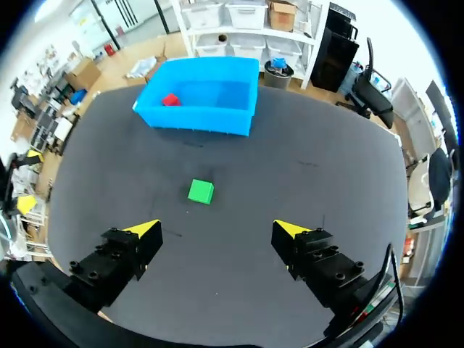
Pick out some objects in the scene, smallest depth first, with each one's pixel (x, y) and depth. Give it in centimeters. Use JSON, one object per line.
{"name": "green cube", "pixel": [201, 191], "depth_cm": 21.8}
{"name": "red cube", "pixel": [170, 99], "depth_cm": 28.7}
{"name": "blue plastic bin", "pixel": [218, 93], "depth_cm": 31.4}
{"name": "white storage bin", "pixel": [289, 50], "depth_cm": 95.0}
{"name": "white storage bin", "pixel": [251, 46], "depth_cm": 97.1}
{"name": "black trash can", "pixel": [272, 79], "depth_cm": 103.8}
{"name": "white storage bin", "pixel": [207, 45], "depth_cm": 106.7}
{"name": "cardboard box", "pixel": [137, 80], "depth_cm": 116.9}

